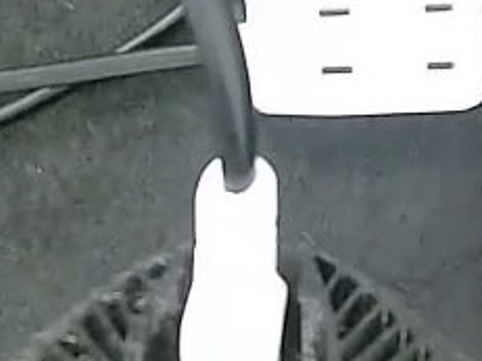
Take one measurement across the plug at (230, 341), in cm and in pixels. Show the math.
Actual span ≈ 1.3 cm
Edges: (179, 335), (283, 348)
Apparent span = sqrt((283 - 179)^2 + (348 - 335)^2) = 105 px
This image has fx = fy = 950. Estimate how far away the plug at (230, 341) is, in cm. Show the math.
Depth = focal length * actual span / apparent span = 950 * 1.3 / 105 = 11.8 cm
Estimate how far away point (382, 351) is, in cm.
10.8
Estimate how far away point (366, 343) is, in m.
0.111
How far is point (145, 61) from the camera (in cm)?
20.6
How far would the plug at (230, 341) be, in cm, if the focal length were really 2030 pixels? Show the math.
Depth = focal length * actual span / apparent span = 2030 * 1.3 / 105 = 25.1 cm
